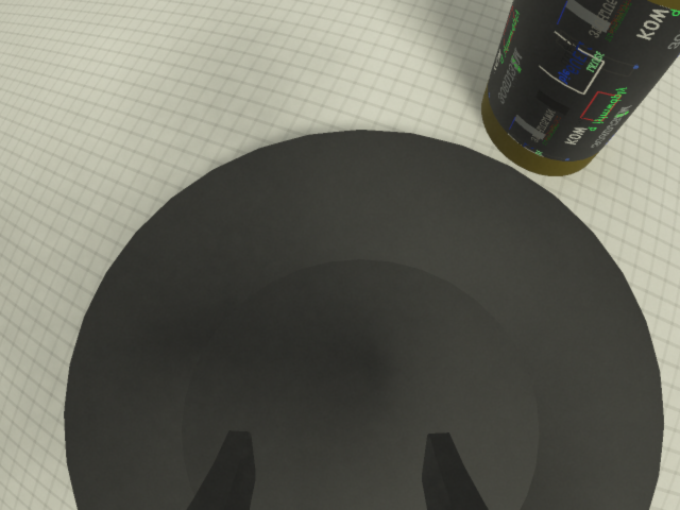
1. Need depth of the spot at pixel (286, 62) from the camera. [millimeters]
208 mm
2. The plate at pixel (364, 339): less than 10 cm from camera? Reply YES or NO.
NO
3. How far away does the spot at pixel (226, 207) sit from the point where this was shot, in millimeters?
176 mm
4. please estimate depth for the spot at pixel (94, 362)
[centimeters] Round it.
16 cm
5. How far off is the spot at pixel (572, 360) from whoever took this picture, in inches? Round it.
6 in
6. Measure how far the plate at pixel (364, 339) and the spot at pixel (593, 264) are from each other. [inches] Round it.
4 in
